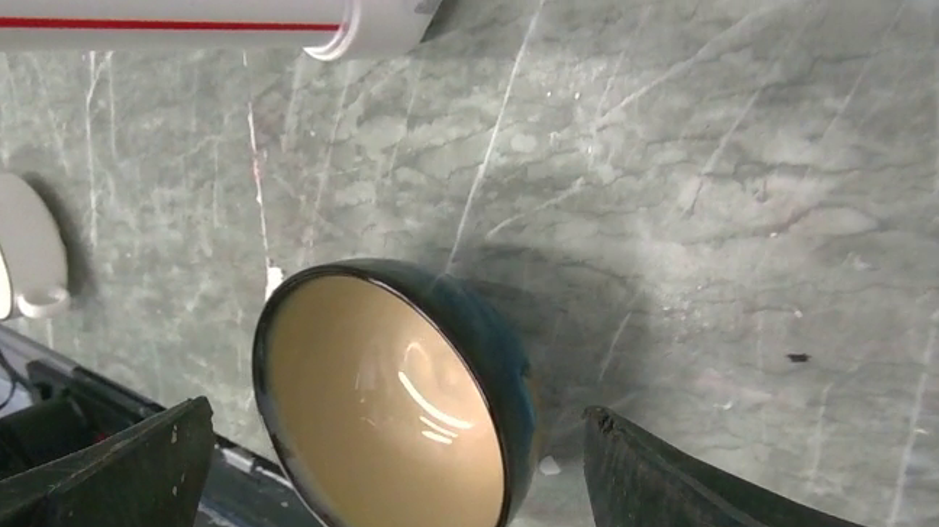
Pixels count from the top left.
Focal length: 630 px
- How far would the fingers have to move in a straight line to touch the white pipe (centimetres)? A rough figure will do. Digits only.
= 13
- If we only count the gripper's forward direction, how far is the tan-inside dark-blue bowl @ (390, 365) from the fingertips (centimetres)? A rough figure will do. Digits only.
= 9
